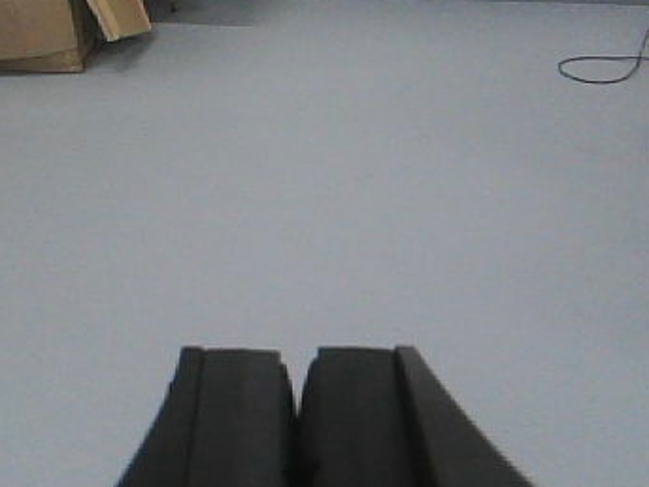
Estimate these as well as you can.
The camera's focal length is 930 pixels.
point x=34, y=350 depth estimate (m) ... 1.448
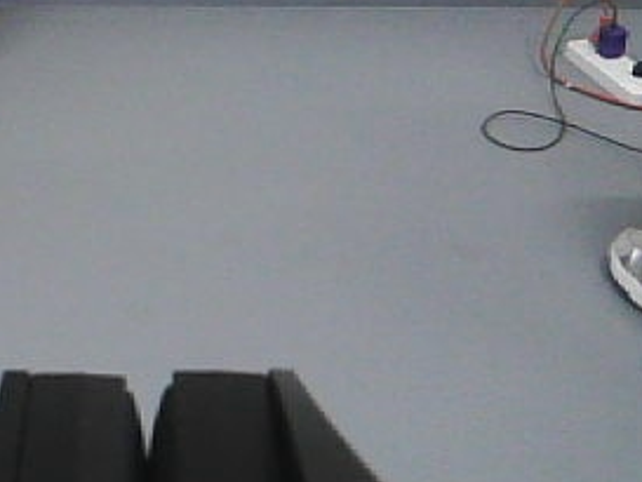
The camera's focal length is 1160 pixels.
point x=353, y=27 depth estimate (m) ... 2.338
